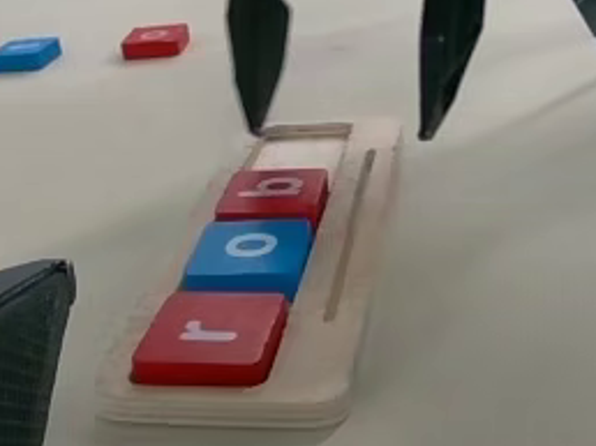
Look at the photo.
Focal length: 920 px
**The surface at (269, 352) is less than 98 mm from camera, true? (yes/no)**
No.

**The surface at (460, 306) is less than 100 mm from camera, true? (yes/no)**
No.

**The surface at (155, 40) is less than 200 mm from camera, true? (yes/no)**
No.

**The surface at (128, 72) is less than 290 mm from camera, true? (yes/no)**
No.

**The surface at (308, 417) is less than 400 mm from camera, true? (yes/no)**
Yes.

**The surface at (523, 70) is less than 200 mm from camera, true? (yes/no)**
No.

